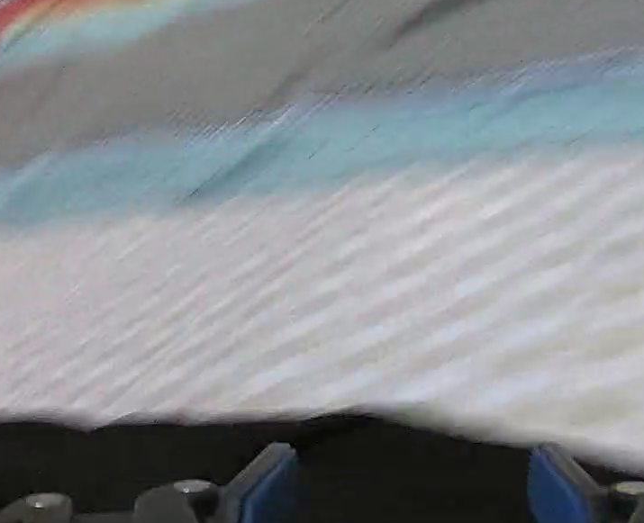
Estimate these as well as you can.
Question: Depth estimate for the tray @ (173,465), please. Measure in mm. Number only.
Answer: not in the image

